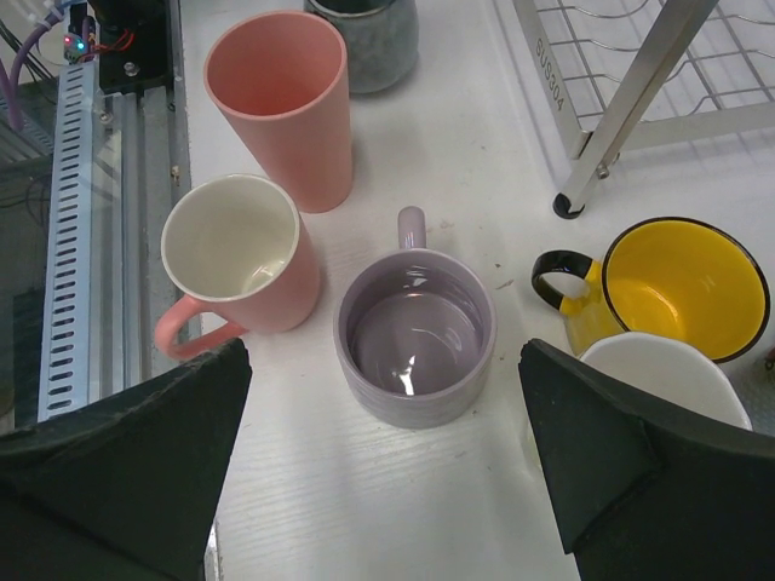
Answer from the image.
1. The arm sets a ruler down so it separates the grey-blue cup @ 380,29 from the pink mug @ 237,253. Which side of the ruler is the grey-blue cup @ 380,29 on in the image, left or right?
Right
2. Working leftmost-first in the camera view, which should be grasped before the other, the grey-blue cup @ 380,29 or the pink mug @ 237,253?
The pink mug
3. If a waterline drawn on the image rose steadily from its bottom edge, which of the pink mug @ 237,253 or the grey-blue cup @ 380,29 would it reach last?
The grey-blue cup
